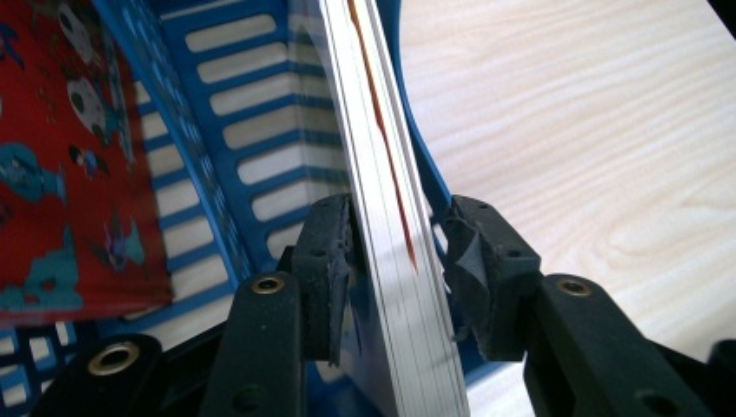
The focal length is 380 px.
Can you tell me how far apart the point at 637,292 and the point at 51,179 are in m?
0.315

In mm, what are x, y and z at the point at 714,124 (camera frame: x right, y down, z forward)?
(268, -65, 289)

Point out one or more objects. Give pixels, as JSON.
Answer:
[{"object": "thin book", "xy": [387, 261]}]

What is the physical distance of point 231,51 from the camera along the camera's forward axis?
0.794 ft

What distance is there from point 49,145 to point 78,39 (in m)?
0.074

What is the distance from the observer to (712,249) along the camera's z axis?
0.260 m

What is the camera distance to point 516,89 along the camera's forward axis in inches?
10.67

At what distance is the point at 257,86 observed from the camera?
240 millimetres

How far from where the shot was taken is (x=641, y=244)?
25.3cm

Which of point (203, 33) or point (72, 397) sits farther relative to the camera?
point (203, 33)

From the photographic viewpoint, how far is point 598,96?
0.280 meters

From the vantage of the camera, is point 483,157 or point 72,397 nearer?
point 72,397

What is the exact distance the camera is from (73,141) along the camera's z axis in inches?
5.87

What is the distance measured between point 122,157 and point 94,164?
1.13 inches

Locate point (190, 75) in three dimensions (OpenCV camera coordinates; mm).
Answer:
(-110, -82, 233)

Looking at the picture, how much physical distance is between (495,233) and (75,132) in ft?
0.545

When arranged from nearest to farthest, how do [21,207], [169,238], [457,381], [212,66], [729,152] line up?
[457,381], [21,207], [169,238], [212,66], [729,152]

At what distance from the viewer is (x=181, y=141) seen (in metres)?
0.124
